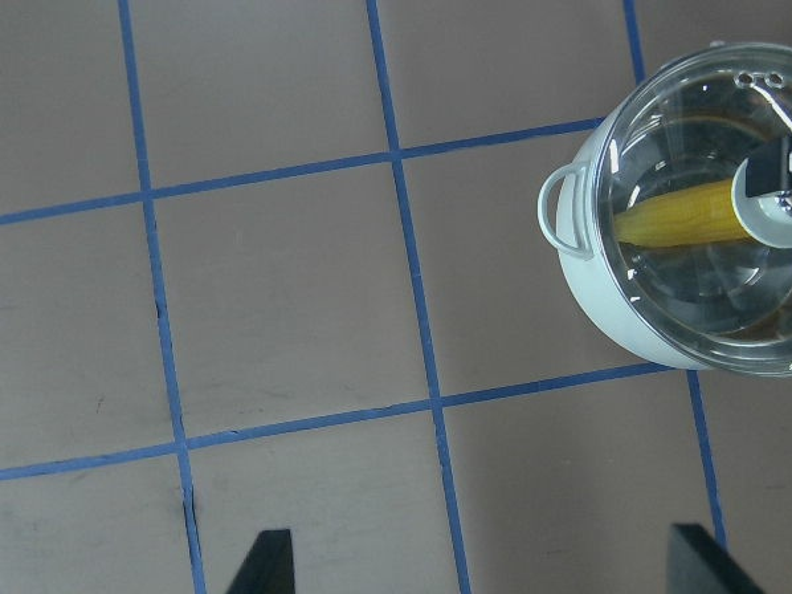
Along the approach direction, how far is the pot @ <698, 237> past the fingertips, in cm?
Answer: Close to 35.1 centimeters.
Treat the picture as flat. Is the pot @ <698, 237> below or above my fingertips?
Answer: In the picture, the pot @ <698, 237> is above the fingertips.
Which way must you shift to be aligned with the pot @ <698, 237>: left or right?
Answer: My answer: right.
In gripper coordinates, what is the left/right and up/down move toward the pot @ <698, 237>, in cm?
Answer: You'd move 20.9 centimeters to the right and 8.8 centimeters up.
